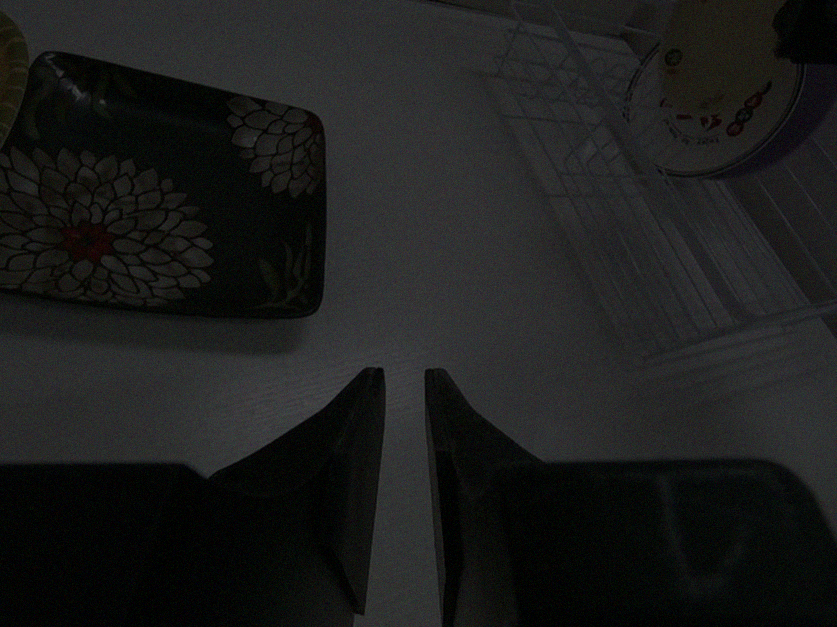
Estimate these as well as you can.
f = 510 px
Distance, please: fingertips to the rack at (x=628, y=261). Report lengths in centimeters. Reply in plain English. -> Close to 42.7 centimetres.
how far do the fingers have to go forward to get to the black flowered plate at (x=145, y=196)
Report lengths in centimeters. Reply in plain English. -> 18.9 centimetres from the fingertips.
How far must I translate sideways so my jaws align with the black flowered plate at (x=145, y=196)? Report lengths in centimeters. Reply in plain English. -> 17.3 centimetres left or so.
